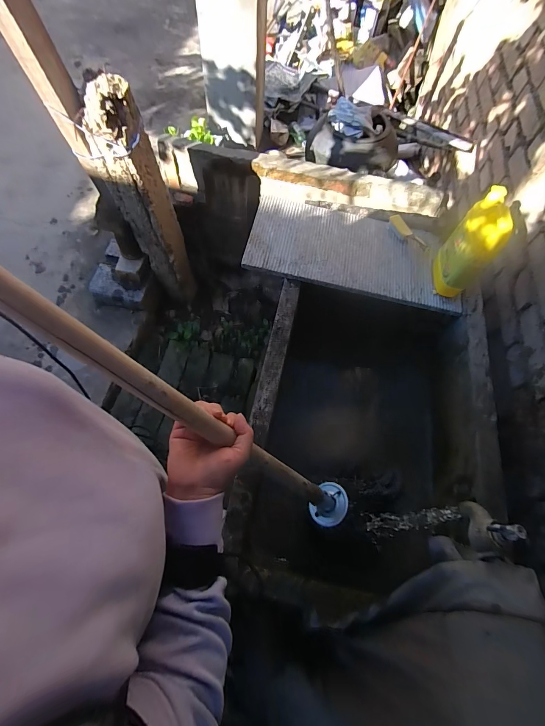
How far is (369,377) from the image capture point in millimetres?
977

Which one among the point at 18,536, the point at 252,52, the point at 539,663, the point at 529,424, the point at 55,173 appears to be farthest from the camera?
the point at 55,173

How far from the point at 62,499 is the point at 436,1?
2981 mm

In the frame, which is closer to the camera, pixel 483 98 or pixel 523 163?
pixel 523 163

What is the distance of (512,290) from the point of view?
2.808 feet

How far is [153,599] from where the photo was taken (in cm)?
25.4

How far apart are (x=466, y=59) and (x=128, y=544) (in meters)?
2.23

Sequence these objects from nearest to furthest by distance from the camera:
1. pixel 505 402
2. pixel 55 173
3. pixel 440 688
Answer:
pixel 440 688 < pixel 505 402 < pixel 55 173

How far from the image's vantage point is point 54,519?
21.0cm

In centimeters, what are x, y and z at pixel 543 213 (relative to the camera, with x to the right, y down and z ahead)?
(67.6, -37.2, 80.2)

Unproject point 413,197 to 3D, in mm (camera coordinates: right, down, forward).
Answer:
(570, -668, 1298)

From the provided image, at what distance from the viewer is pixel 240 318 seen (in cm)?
167.2

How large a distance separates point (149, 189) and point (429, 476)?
123.7 cm

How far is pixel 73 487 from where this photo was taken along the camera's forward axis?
232mm

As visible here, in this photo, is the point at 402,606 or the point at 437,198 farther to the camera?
the point at 437,198

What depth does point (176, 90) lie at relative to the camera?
215.6cm

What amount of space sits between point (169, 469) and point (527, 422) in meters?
0.77

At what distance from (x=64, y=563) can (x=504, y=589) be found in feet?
1.27

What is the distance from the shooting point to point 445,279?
808 mm

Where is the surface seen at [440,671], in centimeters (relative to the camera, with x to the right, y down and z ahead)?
(15.5, 28.5, 29.7)

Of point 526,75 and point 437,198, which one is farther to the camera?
point 437,198

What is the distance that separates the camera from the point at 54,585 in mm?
186

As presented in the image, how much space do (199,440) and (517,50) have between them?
61.27 inches
